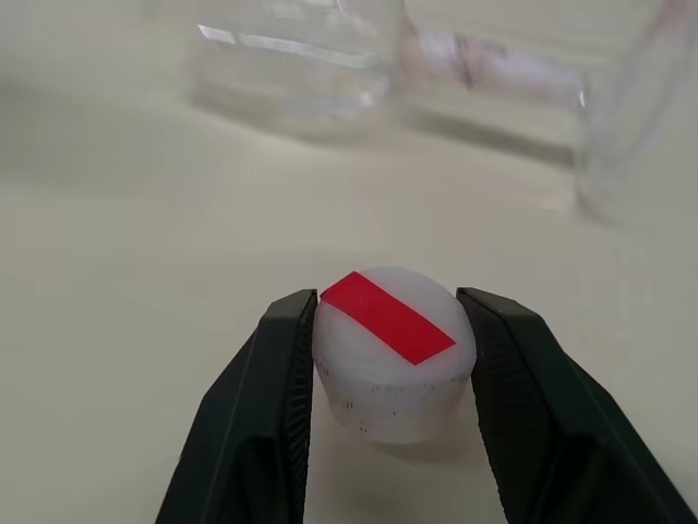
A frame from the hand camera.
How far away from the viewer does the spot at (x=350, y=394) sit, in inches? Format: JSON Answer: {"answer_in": 3.2}
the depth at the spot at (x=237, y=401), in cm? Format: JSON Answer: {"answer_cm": 6.3}
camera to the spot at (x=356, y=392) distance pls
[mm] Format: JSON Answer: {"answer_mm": 79}
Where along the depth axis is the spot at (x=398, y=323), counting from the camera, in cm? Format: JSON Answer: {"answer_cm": 8.4}
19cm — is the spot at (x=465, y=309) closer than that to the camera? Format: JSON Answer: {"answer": true}
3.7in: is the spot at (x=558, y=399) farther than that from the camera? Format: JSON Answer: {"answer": false}
